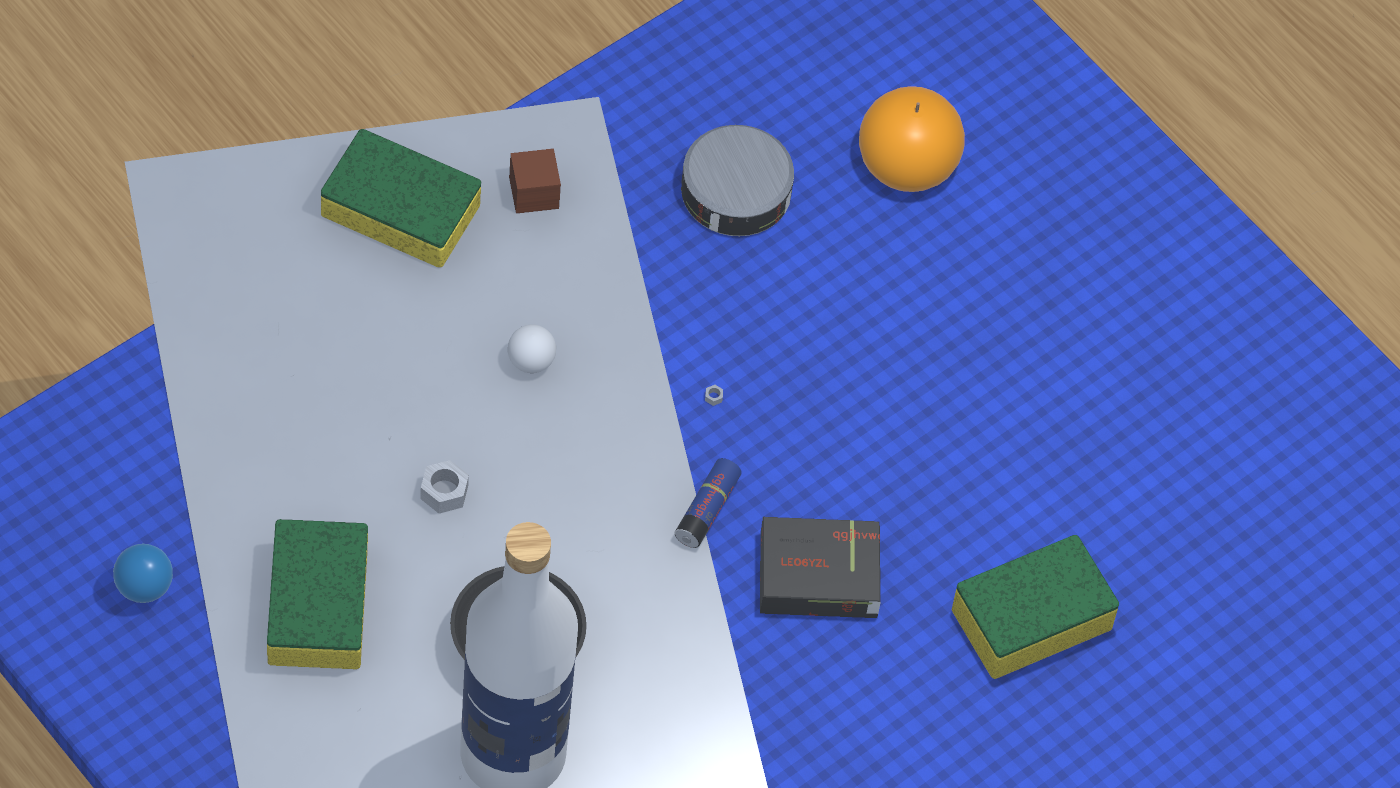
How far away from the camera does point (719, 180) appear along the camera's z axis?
12.188ft

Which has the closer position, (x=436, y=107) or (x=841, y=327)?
(x=841, y=327)

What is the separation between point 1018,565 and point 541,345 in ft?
1.289

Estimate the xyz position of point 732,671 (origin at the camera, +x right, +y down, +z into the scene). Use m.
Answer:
(0.024, 0.201, 3.531)

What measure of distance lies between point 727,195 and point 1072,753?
0.517 m

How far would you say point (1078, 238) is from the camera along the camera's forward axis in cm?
375.1

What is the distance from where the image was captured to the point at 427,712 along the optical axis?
349.7 centimetres

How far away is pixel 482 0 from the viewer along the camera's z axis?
15.031 feet

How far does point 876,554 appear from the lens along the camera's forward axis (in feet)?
11.685

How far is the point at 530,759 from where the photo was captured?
3.417 metres

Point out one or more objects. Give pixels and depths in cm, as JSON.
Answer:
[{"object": "nut", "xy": [444, 474], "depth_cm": 359.1}]

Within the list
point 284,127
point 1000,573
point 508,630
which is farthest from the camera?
point 284,127

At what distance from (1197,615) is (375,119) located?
1210 mm

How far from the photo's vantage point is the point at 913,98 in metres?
3.720

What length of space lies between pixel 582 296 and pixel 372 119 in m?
0.857

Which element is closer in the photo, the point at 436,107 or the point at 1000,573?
the point at 1000,573

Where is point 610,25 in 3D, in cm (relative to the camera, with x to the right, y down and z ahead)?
(-8.4, -34.6, 457.6)

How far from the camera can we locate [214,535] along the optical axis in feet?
11.686
